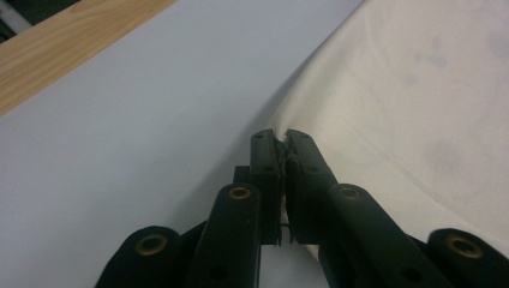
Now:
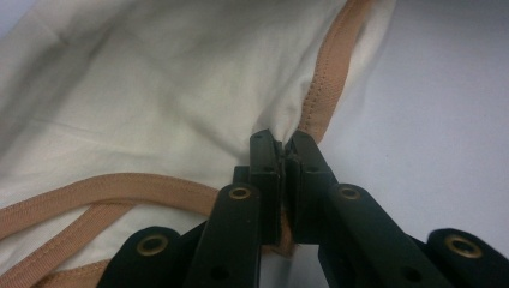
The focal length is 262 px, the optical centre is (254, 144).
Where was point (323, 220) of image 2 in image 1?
on the gripper
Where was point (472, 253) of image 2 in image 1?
on the gripper
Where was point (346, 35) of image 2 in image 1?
out of view
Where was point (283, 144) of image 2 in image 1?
moved
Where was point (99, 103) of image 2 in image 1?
[420, 152]
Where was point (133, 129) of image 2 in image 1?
[460, 193]
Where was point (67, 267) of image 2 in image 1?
out of view
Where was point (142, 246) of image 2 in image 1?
on the gripper
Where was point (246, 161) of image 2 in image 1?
moved
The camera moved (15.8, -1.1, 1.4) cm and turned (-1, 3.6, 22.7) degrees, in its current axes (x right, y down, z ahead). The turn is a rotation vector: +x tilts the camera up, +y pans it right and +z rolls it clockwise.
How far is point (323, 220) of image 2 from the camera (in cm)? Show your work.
In image 1: it moves with the camera, so can't triangulate
Estimated depth: about 7.3 cm
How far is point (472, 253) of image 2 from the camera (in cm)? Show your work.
In image 1: it moves with the camera, so can't triangulate
Estimated depth: about 5.4 cm
